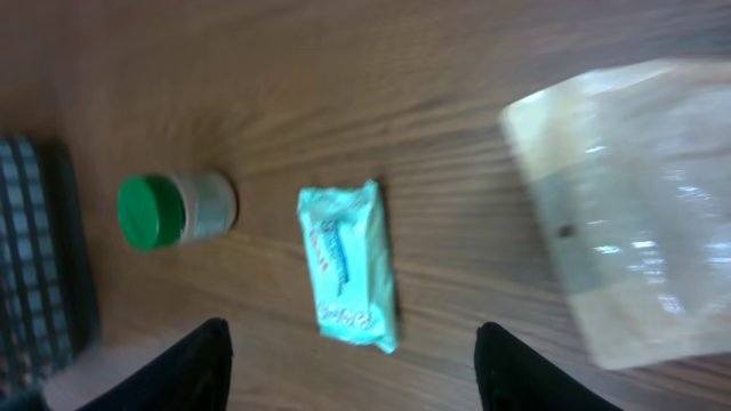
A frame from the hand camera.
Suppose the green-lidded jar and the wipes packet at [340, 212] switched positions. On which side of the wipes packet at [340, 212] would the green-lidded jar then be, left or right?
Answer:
right
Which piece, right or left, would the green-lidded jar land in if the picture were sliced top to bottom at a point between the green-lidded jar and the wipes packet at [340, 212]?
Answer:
left
